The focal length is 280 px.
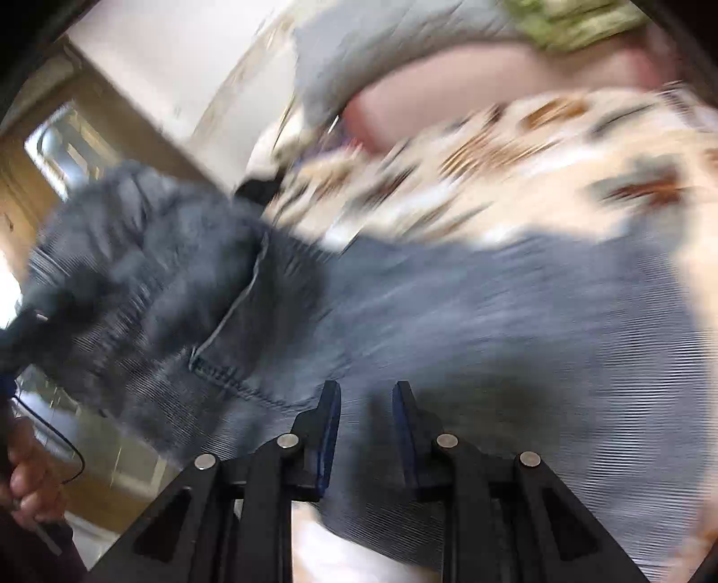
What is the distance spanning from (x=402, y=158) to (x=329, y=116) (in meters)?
0.31

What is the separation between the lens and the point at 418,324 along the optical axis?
0.611 ft

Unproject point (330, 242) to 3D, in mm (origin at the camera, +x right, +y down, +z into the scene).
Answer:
(-47, -105, 382)

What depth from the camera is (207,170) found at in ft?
3.58

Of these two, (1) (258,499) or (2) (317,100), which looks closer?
(1) (258,499)

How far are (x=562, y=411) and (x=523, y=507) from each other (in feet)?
0.23

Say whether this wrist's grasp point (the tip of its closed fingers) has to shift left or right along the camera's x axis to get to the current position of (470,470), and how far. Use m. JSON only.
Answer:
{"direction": "right", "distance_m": 0.027}

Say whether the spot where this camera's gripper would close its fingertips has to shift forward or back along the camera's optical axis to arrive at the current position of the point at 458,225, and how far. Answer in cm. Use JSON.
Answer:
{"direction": "forward", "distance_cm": 11.5}

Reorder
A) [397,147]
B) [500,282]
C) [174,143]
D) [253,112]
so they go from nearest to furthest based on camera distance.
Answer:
1. [500,282]
2. [397,147]
3. [253,112]
4. [174,143]

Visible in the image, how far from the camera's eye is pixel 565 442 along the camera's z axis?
0.289 ft

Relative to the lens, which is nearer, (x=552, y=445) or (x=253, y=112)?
(x=552, y=445)

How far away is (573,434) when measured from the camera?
8.8cm

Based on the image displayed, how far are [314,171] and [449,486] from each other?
0.74 m

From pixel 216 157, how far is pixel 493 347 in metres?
1.52

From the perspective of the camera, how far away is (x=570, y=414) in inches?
3.68

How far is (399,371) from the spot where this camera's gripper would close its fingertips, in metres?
0.04

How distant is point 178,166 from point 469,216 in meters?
1.43

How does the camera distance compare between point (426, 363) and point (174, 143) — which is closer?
point (426, 363)

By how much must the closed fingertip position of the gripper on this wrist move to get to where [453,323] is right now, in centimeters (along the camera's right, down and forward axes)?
(5.6, -3.2, 4.1)

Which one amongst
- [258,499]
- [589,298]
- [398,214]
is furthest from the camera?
[398,214]

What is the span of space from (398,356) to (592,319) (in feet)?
0.40

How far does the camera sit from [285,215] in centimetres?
58.4

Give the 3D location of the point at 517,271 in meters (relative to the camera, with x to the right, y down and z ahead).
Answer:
(0.102, -0.030, 0.162)

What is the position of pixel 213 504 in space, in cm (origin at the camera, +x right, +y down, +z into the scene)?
(-3.7, 4.6, 4.9)

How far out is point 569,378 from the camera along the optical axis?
0.335 ft

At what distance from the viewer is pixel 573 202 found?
6.75 inches

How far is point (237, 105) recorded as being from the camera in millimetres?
825
